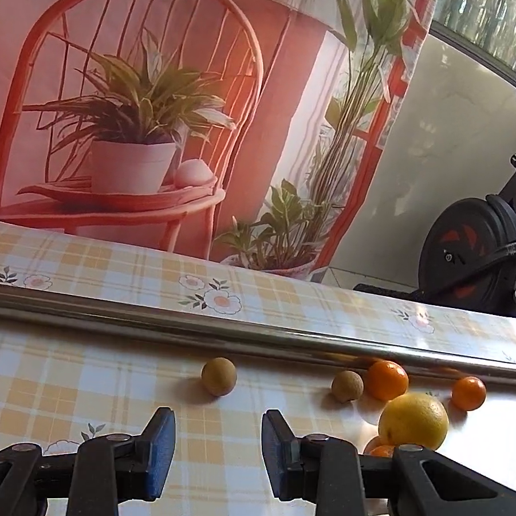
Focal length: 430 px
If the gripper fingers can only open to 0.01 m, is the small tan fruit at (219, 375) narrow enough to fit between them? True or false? False.
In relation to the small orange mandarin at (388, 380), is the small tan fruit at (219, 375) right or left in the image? Left.
